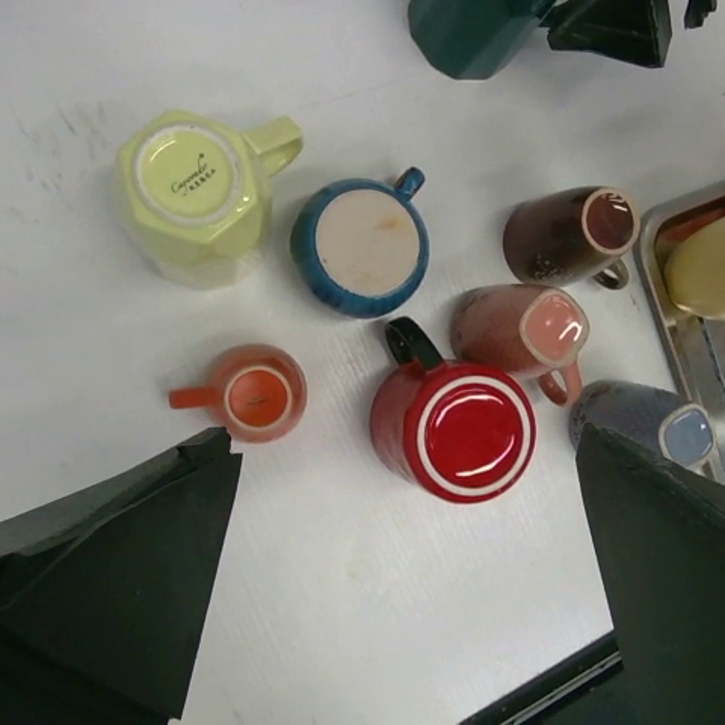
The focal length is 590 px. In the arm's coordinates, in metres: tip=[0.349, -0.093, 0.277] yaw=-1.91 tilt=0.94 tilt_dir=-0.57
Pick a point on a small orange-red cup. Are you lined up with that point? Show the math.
Small orange-red cup: at (254, 391)
Spot straight below the gripper: (304, 407)
Gap right in the picture ≈ -0.030 m
Gap up in the picture ≈ 0.011 m
Picture right, in the arm's axes = (cos(yaw), sin(yaw)) = (cos(-1.91), sin(-1.91)) = (-0.333, -0.943)
Picture up, in the arm's axes = (-sin(yaw), cos(yaw)) = (0.943, -0.333)
Move = gap right × picture right + gap up × picture up = -0.030 × (-0.333, -0.943) + 0.011 × (0.943, -0.333) = (0.020, 0.025) m
New position = tip + move = (0.349, -0.093) + (0.020, 0.025) = (0.369, -0.068) m
Distance to move = √(0.020² + 0.025²) = 0.032 m
Lined up (within 0.02 m)? 0.032 ≥ 0.02, so no
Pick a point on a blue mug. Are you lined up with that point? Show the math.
Blue mug: at (358, 240)
Spot straight below the gripper: (304, 407)
Gap right in the picture ≈ 0.027 m
Gap up in the picture ≈ 0.098 m
Picture right, in the arm's axes = (cos(yaw), sin(yaw)) = (cos(-1.91), sin(-1.91)) = (-0.333, -0.943)
Picture up, in the arm's axes = (-sin(yaw), cos(yaw)) = (0.943, -0.333)
Move = gap right × picture right + gap up × picture up = 0.027 × (-0.333, -0.943) + 0.098 × (0.943, -0.333) = (0.083, -0.058) m
New position = tip + move = (0.349, -0.093) + (0.083, -0.058) = (0.432, -0.151) m
Distance to move = √(0.083² + (-0.058)²) = 0.101 m
Lined up (within 0.02 m)? 0.101 ≥ 0.02, so no
